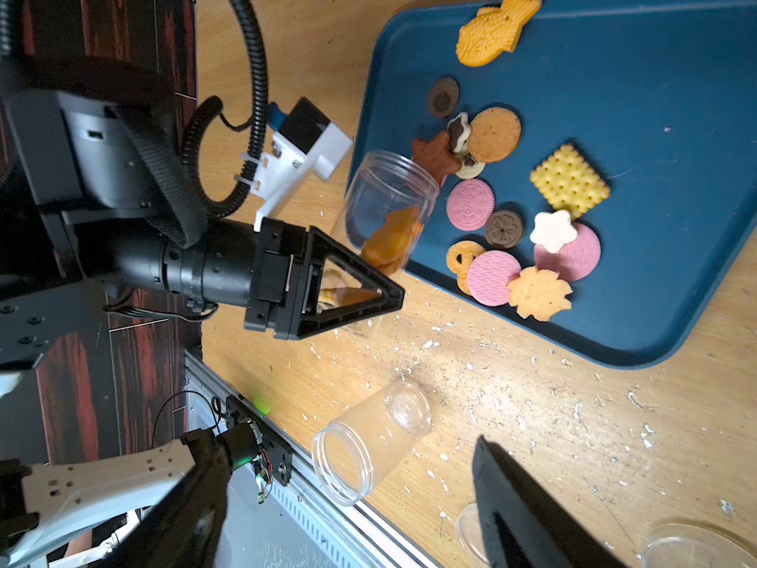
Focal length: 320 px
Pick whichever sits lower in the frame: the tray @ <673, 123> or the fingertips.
In the frame, the fingertips appear lower than the tray @ <673, 123>.
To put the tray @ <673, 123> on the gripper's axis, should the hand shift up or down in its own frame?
It's up in the gripper's frame.
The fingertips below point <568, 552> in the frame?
No.
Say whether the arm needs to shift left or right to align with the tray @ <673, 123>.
It's right for the tray @ <673, 123>.
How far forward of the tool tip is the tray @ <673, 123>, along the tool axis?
Approximately 15.9 centimetres.
